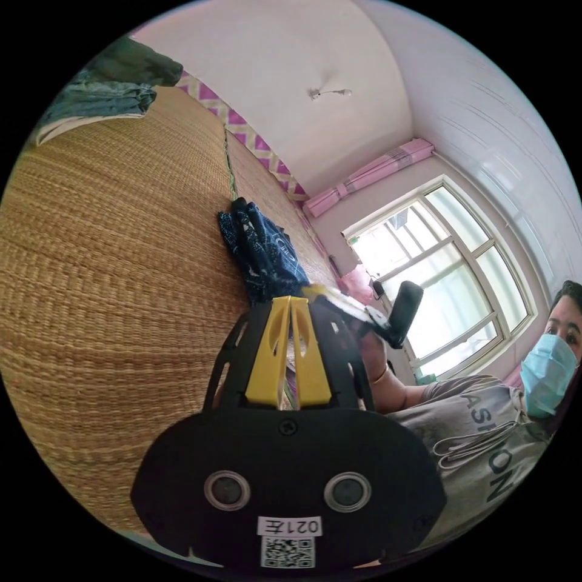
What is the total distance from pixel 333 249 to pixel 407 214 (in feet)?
4.397

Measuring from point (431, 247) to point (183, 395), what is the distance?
8.989ft

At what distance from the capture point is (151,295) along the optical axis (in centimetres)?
19.2

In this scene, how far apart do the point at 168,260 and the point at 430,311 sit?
2.533 m

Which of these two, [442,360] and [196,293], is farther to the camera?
[442,360]

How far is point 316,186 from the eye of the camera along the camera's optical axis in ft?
8.119

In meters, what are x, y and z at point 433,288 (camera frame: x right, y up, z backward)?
(1.844, 0.108, -1.799)

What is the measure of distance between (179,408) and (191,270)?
0.228 meters

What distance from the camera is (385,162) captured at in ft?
6.343

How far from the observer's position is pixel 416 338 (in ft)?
6.016

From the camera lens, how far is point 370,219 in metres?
2.262

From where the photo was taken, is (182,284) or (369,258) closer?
(182,284)

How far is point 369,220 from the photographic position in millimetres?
2272

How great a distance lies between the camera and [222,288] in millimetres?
334

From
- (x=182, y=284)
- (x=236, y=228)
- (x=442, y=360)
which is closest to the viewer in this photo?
(x=182, y=284)

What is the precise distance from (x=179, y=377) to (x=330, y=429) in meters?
0.217

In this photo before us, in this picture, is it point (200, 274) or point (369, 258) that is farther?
point (369, 258)

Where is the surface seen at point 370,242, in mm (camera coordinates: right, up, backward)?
(1127, 798, -2299)

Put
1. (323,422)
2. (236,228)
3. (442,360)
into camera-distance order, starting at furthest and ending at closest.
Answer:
(442,360) > (236,228) > (323,422)

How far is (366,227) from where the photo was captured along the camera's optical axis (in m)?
2.288

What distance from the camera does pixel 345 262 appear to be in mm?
2258

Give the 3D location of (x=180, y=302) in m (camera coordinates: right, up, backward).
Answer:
(-0.178, -0.009, -0.234)

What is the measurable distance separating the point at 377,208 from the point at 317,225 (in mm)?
978
